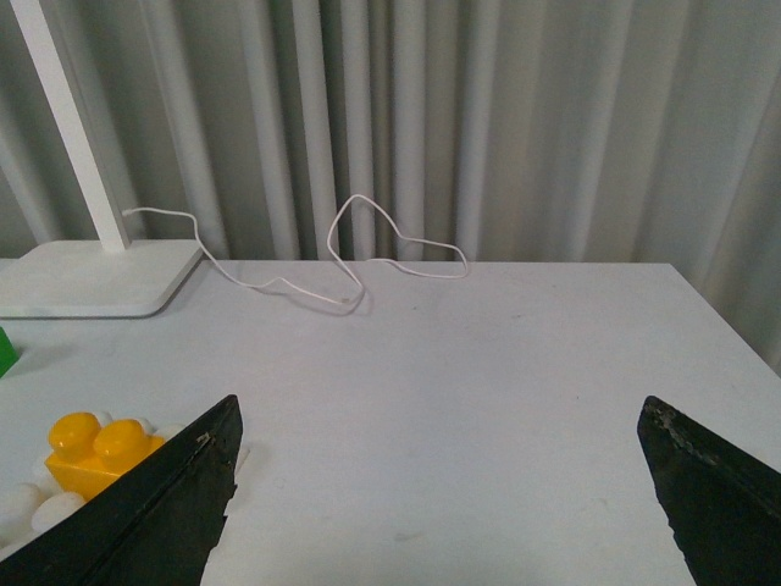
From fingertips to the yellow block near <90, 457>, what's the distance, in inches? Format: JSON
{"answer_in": 10.7}
